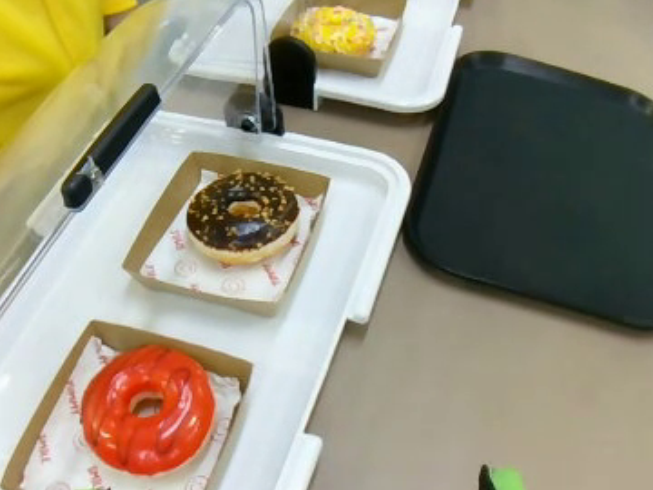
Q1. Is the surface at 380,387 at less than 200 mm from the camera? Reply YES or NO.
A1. NO

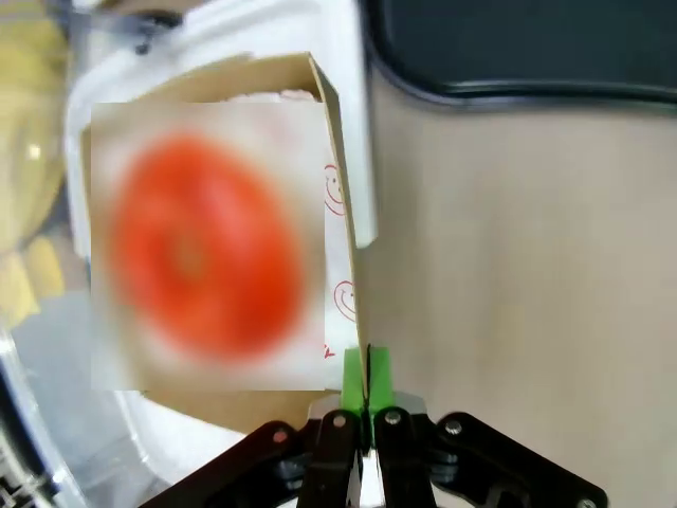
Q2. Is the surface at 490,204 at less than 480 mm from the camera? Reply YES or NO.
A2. YES

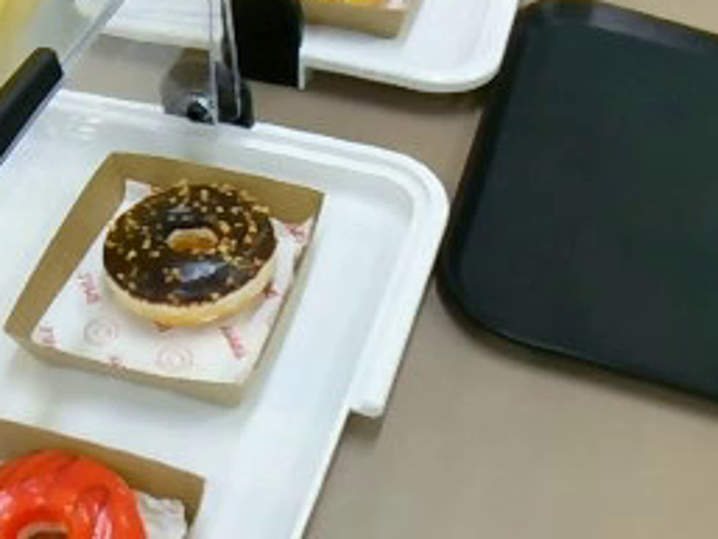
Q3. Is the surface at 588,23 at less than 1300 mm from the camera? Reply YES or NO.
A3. YES

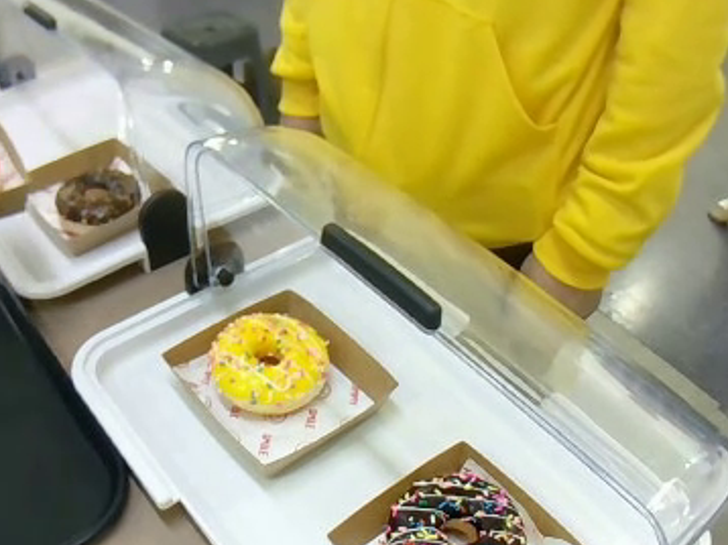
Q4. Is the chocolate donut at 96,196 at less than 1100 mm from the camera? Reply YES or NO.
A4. YES

